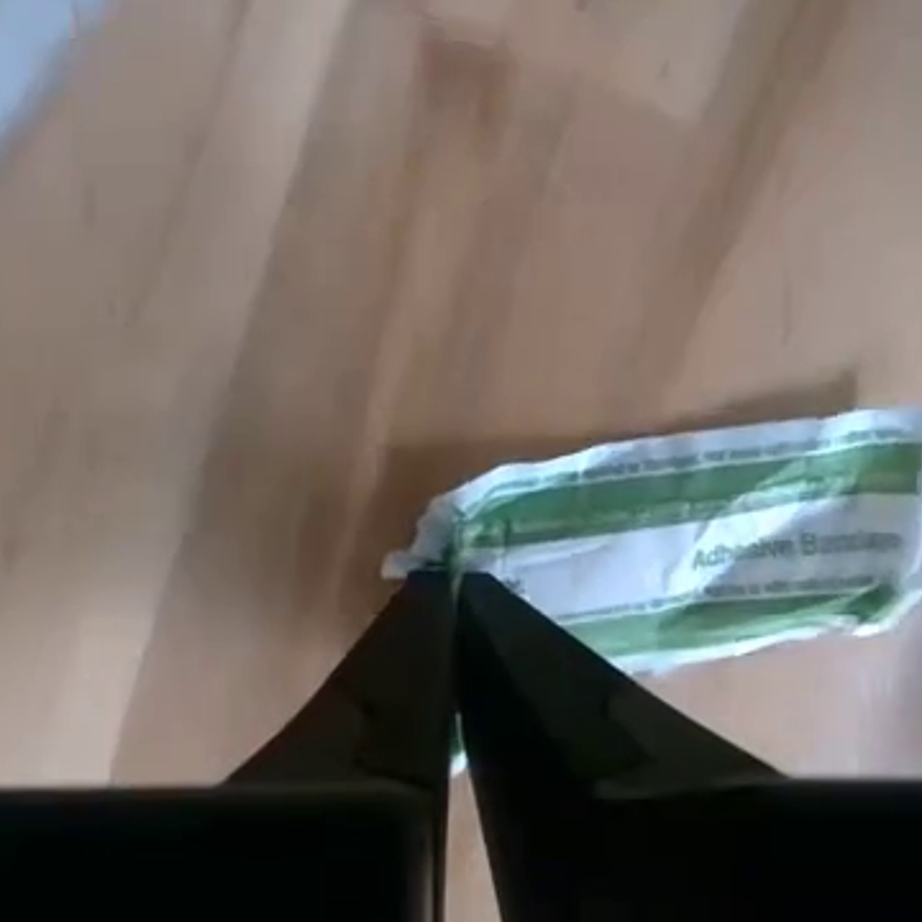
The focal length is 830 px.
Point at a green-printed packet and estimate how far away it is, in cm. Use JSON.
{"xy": [705, 546], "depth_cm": 11.6}
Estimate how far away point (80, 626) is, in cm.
11.1
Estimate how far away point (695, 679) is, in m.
0.123
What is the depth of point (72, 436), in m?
0.105
